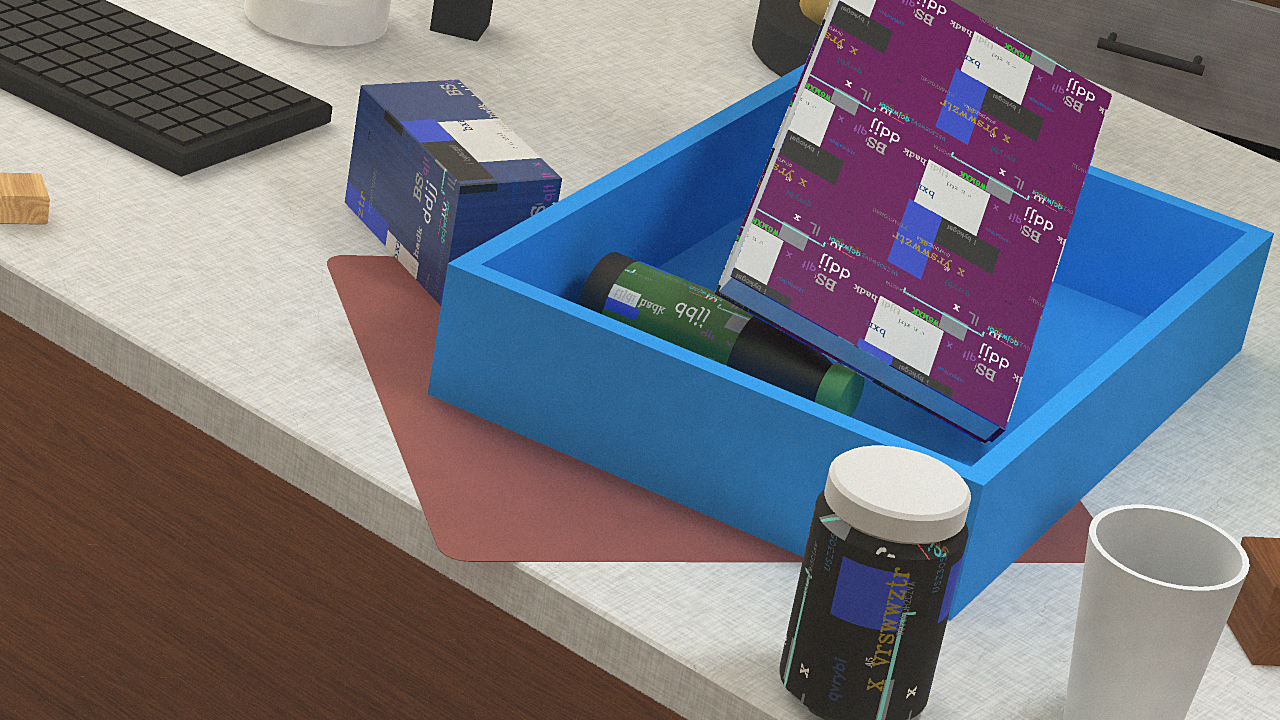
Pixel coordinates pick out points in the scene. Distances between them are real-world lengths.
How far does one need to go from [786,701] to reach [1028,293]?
343mm

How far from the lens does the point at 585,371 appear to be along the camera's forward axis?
1640 millimetres

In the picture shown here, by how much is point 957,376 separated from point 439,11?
0.559 m

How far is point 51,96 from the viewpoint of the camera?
6.276 feet

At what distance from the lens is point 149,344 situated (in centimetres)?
169.2

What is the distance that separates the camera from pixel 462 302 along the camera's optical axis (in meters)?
1.664

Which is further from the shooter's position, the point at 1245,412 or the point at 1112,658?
the point at 1245,412

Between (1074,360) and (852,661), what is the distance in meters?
0.433

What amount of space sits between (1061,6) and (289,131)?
1612mm

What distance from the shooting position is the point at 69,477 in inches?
120.35

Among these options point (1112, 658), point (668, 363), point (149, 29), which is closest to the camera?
point (1112, 658)

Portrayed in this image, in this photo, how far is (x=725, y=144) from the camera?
1885 mm

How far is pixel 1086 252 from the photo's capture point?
75.54 inches

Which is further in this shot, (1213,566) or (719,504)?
(719,504)

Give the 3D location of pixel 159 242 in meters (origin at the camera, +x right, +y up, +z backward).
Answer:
(-0.260, 0.064, -1.797)

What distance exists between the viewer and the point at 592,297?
1.739m

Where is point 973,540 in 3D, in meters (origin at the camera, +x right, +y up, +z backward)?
(0.157, -0.085, -1.565)
